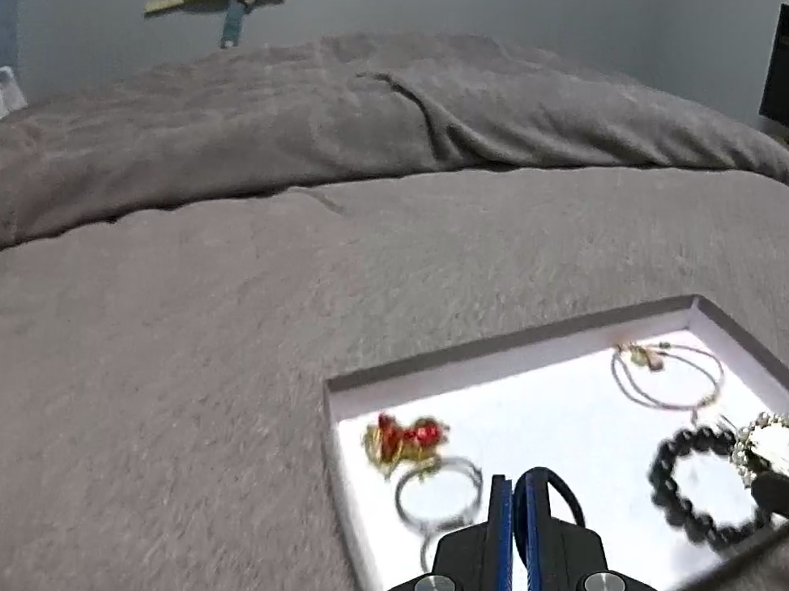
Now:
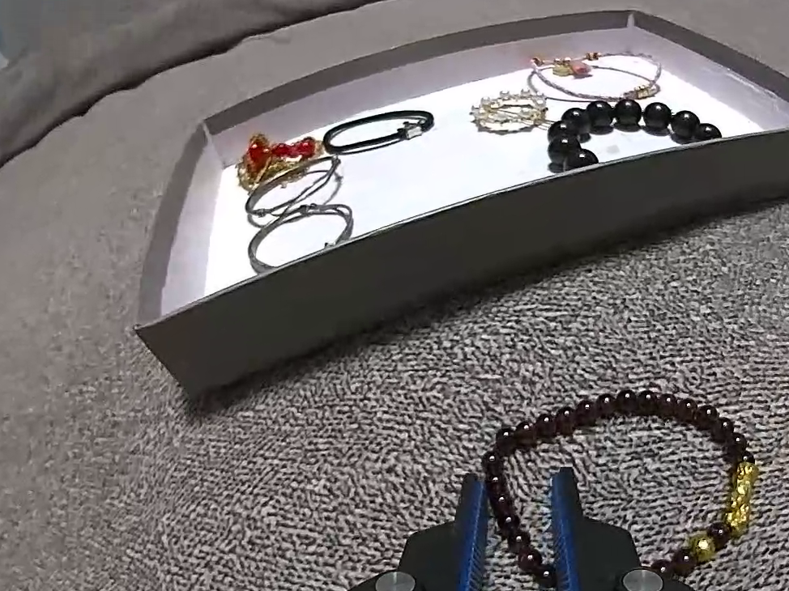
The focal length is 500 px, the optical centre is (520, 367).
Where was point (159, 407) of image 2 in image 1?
out of view
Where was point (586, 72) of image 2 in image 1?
[660, 364]
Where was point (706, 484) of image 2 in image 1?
out of view
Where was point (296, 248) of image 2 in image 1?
hidden
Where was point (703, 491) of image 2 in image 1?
out of view
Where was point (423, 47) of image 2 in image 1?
[530, 332]
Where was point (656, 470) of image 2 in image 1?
out of view
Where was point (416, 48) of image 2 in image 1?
[525, 333]
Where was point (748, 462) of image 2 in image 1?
out of view
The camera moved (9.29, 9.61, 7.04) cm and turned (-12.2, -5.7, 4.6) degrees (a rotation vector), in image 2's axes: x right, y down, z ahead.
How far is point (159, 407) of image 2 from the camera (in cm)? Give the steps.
In image 1: out of view, so can't triangulate
Depth ≈ 14.1 cm
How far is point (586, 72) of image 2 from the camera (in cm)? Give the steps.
In image 1: (660, 364)
Lens distortion: too large to triangulate
Depth ≈ 27.0 cm
